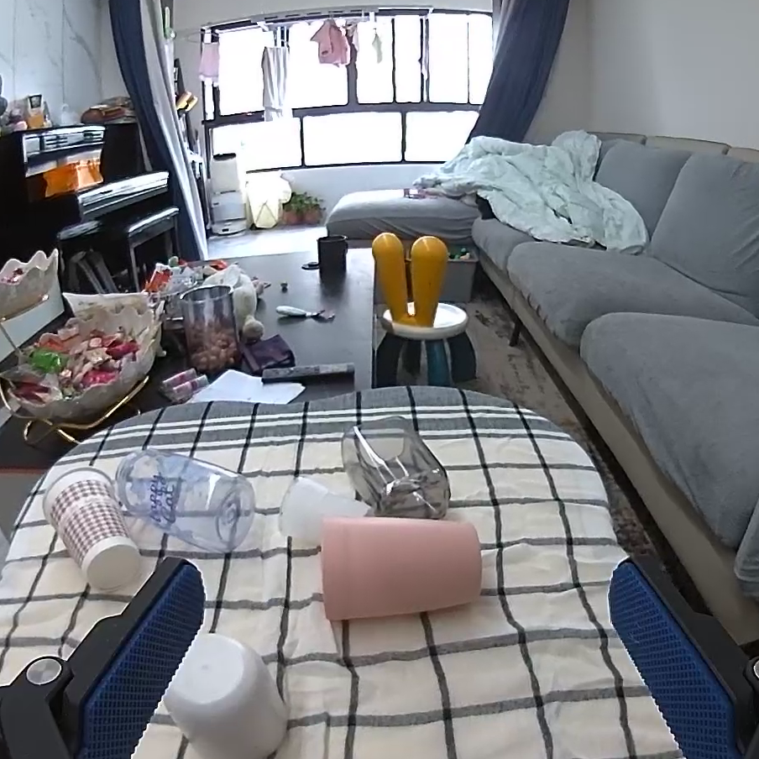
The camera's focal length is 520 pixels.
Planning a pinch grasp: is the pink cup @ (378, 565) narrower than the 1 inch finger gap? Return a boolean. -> false
